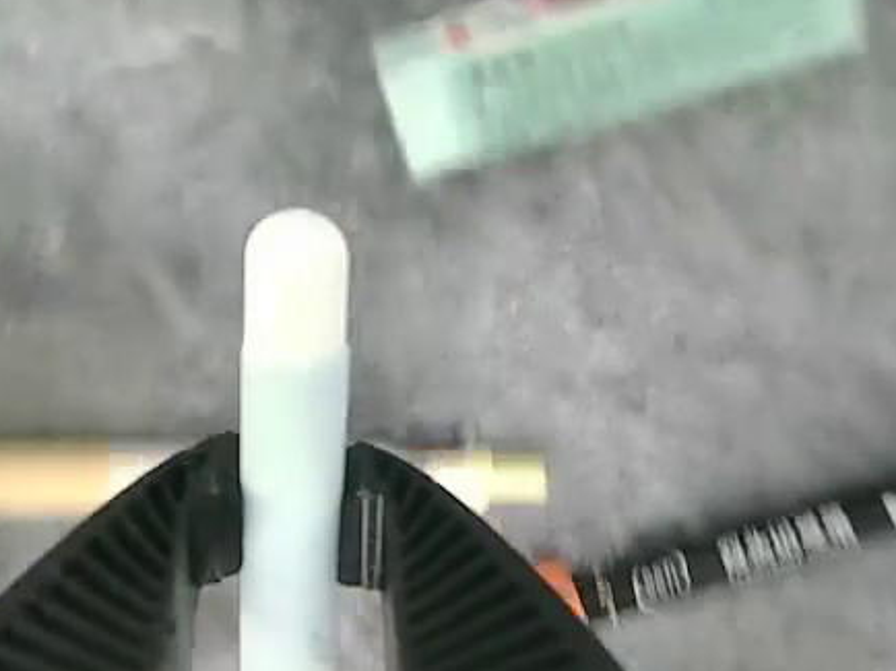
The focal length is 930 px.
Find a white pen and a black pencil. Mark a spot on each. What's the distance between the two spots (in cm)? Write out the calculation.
White pen: at (294, 399), depth ≈ 11.2 cm
Black pencil: at (756, 550), depth ≈ 17.8 cm
Difference across the image ≈ 9.0 cm
Depth difference = 17.8 - 11.2 = 6.6 cm
Straight-line distance = √(difference across the image² + depth difference²) = √(9.0² + 6.6²) = 11.2 cm
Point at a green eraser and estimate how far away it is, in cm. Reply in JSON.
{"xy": [622, 38], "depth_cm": 12.1}
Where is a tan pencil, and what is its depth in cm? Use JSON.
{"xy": [29, 480], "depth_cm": 16.6}
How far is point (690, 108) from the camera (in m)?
0.142
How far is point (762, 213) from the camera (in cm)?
15.1
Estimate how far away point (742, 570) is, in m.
0.181
